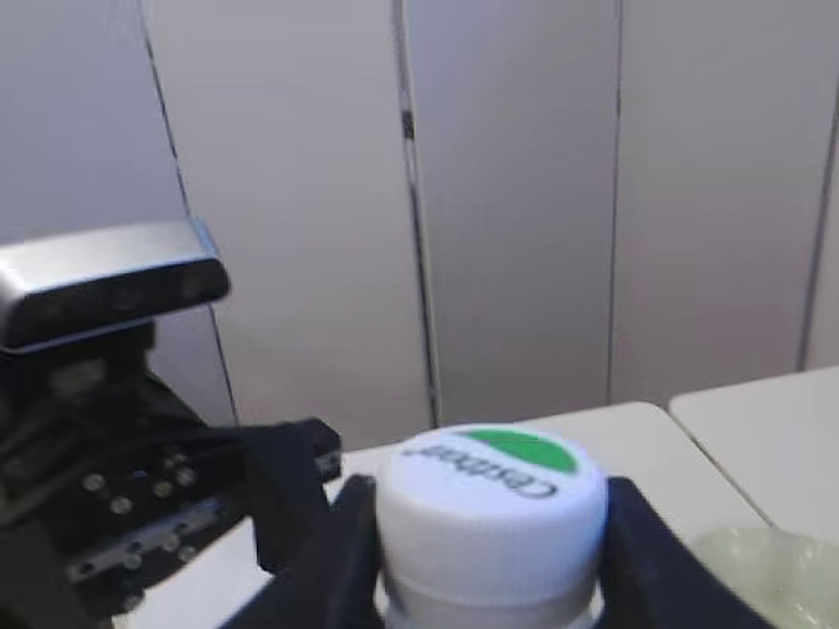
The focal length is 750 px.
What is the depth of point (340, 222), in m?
1.392
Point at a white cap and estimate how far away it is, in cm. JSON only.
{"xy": [491, 510], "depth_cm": 9.6}
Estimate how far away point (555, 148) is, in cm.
147.6
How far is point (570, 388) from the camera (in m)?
1.736
